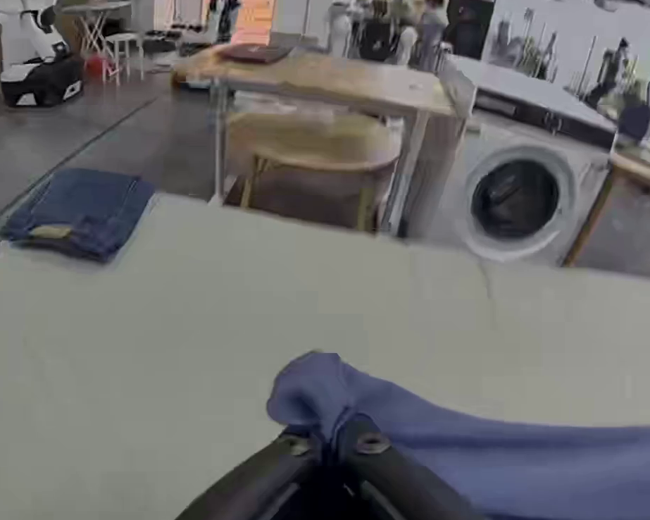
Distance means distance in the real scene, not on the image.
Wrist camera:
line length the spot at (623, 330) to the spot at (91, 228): 114.3 centimeters
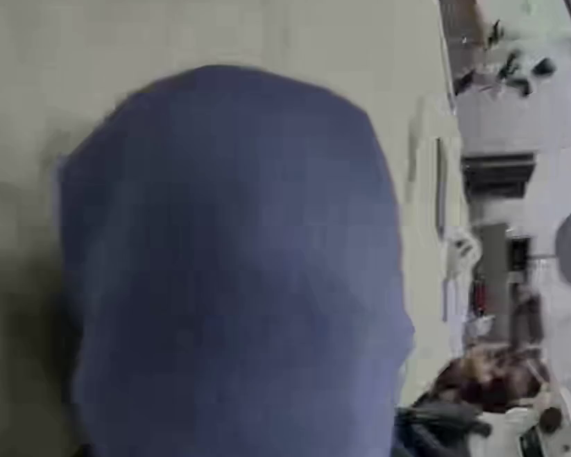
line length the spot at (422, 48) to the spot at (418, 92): 17.1 centimeters
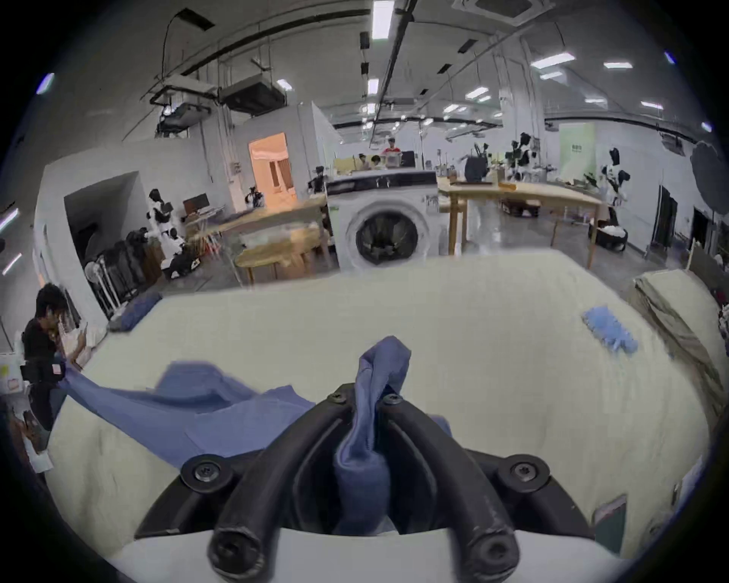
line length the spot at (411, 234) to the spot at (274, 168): 574.6 centimeters
